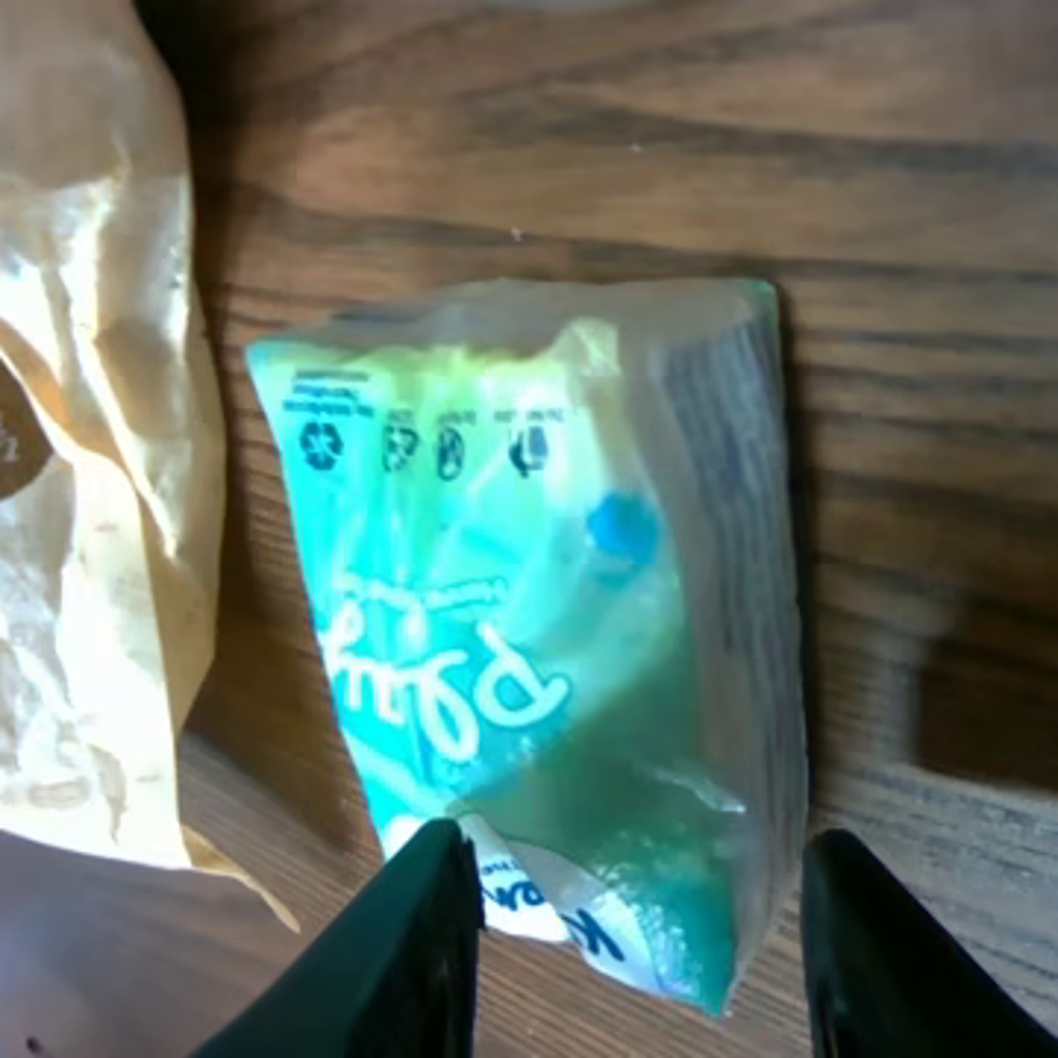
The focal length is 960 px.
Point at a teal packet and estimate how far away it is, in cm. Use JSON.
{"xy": [527, 427], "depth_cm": 8.0}
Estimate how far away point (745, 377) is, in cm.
9.0
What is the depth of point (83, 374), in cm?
13.3
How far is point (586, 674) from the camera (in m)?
0.088
